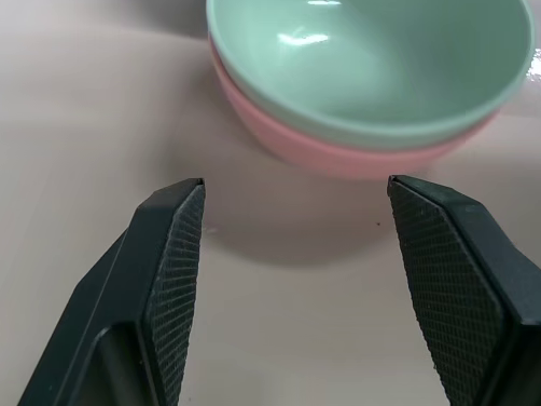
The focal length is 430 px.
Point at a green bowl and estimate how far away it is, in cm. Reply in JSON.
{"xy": [370, 30], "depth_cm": 23.8}
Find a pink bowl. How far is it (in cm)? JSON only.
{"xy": [331, 160], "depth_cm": 15.6}
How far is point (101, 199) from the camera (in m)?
0.197
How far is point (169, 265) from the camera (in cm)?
6.9
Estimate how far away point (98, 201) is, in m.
0.197
